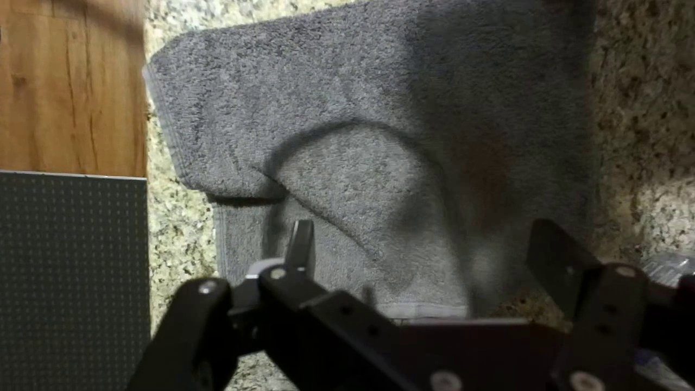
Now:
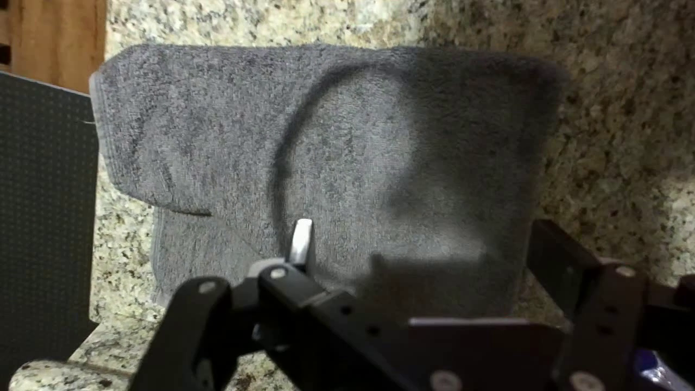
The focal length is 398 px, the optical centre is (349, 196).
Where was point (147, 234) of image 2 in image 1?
[209, 242]
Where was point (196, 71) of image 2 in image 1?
[245, 50]
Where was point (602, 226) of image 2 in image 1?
[656, 131]
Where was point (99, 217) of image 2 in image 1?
[154, 234]
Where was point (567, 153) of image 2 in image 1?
[608, 65]
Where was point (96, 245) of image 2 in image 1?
[154, 267]
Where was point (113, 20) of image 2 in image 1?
[153, 17]
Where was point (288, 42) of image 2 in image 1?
[329, 6]
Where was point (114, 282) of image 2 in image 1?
hidden
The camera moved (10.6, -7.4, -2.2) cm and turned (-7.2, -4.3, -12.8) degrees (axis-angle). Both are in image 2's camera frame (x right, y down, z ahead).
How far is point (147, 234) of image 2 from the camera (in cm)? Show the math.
Same point in image 1: (209, 242)
Lens distortion: small
Corrected for the turn = (209, 242) rotated by (7.2, 4.3, 12.8) degrees = (241, 164)
Disparity in x = 241 - 147 = 94 px
Pixels from centre = 241 - 349 = -108 px
Depth = (focal length * move right - pixels from centre * move ahead) / disparity = (398 * 10.6 - (-108) * (-2.2)) / 94 = (4218.8 - 237.6) / 94 = 3981.2 / 94 = 42.4 cm
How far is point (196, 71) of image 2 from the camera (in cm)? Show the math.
Same point in image 1: (245, 50)
Lens distortion: small
Corrected for the turn = (245, 50) rotated by (7.2, 4.3, 12.8) degrees = (313, -24)
Disparity in x = 313 - 196 = 117 px
Pixels from centre = 313 - 349 = -36 px
Depth = (focal length * move right - pixels from centre * move ahead) / disparity = (398 * 10.6 - (-36) * (-2.2)) / 117 = (4218.8 - 79.2) / 117 = 4139.6 / 117 = 35.4 cm
